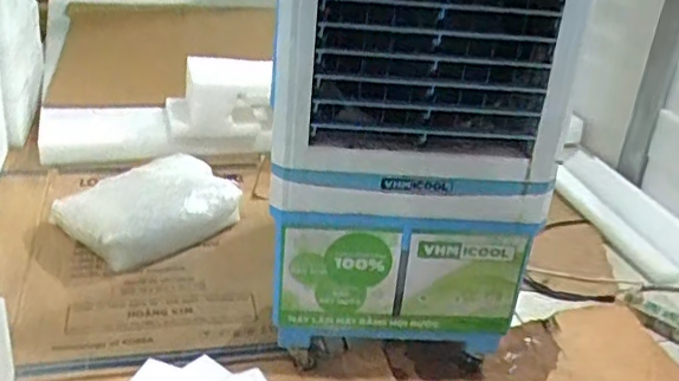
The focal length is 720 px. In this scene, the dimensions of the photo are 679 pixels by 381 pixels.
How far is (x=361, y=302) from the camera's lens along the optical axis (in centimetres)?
125.7

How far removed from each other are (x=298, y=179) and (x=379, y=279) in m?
0.254

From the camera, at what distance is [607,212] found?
2011mm

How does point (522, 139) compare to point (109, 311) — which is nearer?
point (522, 139)

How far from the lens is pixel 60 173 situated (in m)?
1.966

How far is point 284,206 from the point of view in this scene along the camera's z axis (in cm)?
114.6

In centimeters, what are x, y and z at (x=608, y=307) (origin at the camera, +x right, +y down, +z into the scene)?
(60.5, 26.2, 161.2)

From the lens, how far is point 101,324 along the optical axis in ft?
4.660

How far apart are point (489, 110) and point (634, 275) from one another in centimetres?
79.9

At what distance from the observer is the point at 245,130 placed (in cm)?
199.4

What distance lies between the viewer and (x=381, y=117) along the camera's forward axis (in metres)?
1.088

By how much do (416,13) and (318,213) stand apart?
13.76 inches

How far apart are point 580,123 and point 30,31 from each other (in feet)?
5.920

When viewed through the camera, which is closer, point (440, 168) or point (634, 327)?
point (440, 168)

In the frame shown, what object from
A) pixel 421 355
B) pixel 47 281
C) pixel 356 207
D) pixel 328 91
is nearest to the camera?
pixel 328 91

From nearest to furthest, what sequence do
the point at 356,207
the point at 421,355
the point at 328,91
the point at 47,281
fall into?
1. the point at 328,91
2. the point at 356,207
3. the point at 421,355
4. the point at 47,281

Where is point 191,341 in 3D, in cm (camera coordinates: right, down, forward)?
(-29.0, 29.4, 139.9)

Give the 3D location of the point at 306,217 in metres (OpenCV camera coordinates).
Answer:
(-0.053, 0.043, 1.168)

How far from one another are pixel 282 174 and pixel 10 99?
1.187 meters

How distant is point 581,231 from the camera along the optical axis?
6.140 ft

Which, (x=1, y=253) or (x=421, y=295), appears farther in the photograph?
(x=1, y=253)

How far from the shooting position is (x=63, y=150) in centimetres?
200.9

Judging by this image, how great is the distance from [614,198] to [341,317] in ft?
3.576
